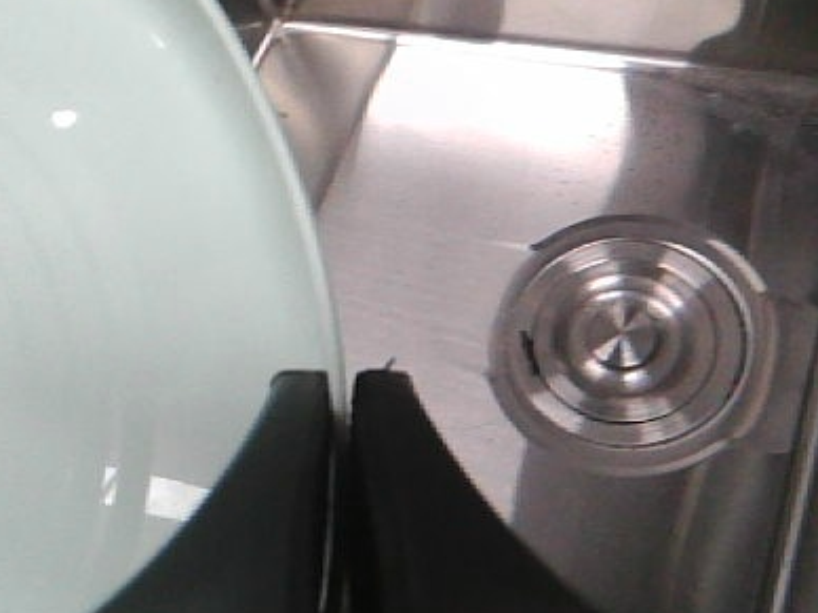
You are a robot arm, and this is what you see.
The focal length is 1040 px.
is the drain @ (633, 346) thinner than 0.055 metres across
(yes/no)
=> no
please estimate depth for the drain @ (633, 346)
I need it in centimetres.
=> 51.2 centimetres
